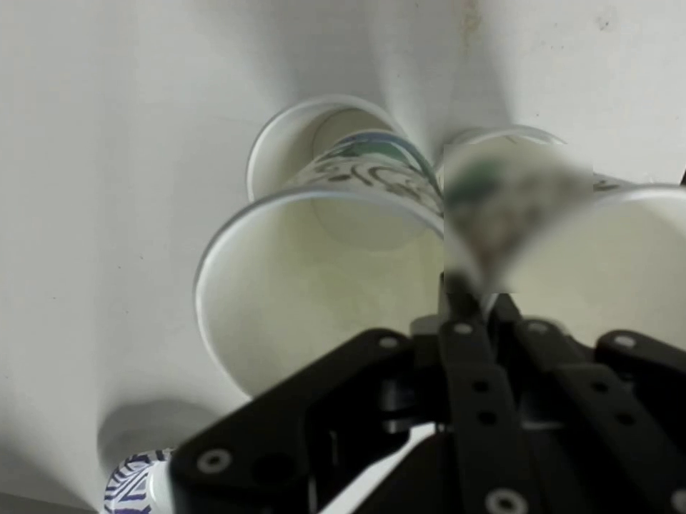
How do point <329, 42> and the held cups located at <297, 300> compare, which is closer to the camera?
Going with the held cups located at <297, 300>.

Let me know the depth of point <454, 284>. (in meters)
The depth is 0.156 m.

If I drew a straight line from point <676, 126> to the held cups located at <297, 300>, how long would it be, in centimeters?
I'd say 30.0 cm.

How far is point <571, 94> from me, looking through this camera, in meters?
Maybe 0.351 m.

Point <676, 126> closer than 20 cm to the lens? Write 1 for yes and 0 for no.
0

